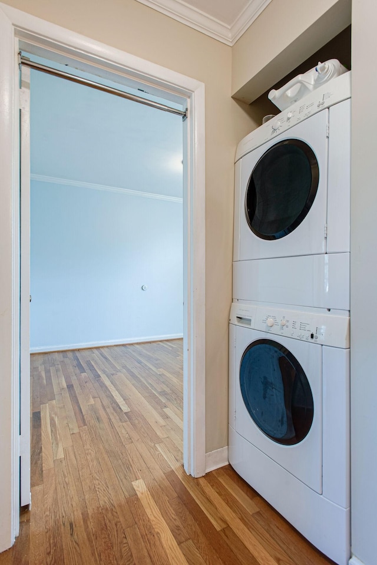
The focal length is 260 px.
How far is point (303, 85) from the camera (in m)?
1.119
